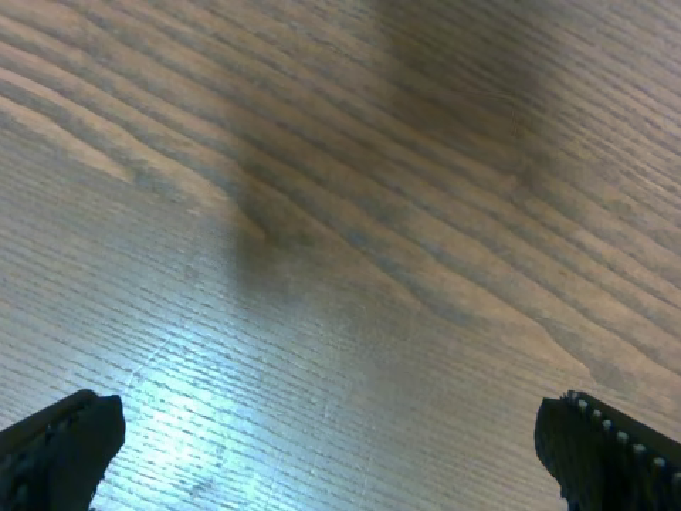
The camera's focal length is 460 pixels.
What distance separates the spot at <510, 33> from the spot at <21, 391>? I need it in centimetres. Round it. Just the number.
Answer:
26
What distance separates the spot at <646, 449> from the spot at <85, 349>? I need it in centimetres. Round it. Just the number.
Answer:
19
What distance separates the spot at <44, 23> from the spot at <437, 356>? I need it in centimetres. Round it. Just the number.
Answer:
22
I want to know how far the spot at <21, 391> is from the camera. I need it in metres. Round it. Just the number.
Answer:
0.19
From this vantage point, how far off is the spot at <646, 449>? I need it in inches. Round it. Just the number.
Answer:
3
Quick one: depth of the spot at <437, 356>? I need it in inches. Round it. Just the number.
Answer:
8
